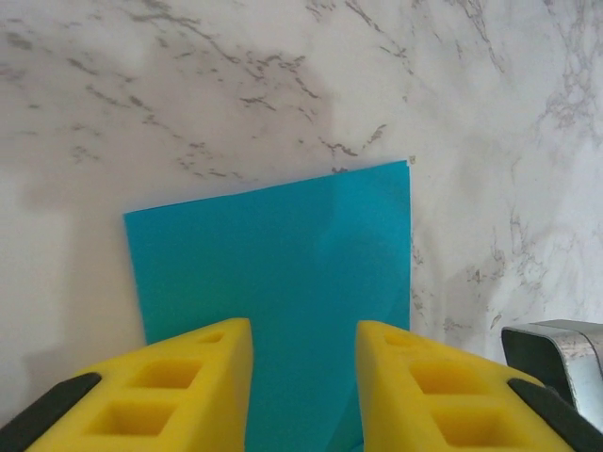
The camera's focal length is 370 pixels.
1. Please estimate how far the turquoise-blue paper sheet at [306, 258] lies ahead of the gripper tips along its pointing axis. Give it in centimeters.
1.9 cm.
